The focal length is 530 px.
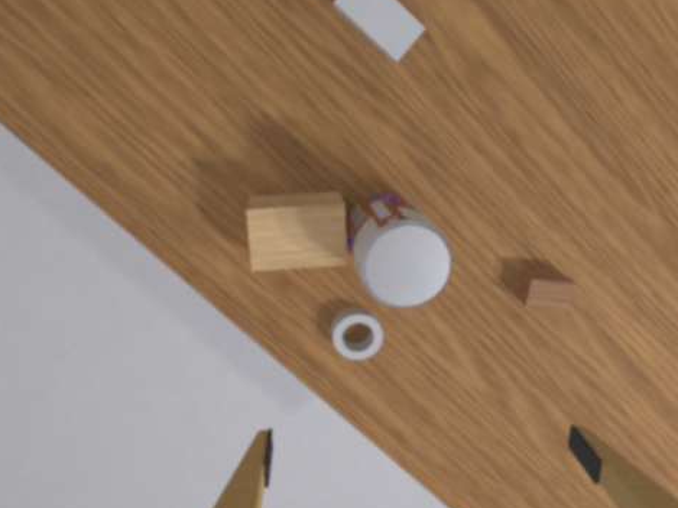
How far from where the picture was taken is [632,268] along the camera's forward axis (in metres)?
0.56

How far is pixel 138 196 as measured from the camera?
19.26 inches

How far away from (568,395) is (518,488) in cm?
12.7

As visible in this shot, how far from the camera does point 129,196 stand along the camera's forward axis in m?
0.49

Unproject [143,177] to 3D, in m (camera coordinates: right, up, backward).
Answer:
(-0.182, 0.071, -0.484)

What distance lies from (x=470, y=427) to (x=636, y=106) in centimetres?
36.5

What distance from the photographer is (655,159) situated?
1.727 ft

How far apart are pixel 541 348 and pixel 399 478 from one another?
119.3 centimetres

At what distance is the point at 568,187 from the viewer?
0.53 m

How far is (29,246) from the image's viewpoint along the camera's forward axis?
51.47 inches

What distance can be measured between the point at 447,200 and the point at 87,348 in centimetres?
122.1

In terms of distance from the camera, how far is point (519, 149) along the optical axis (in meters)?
0.51

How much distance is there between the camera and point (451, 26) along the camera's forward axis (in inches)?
18.52

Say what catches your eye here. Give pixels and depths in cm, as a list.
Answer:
- block (297,230): 45.9 cm
- can (398,251): 41.3 cm

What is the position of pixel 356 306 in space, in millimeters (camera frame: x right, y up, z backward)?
(17, -52, -545)
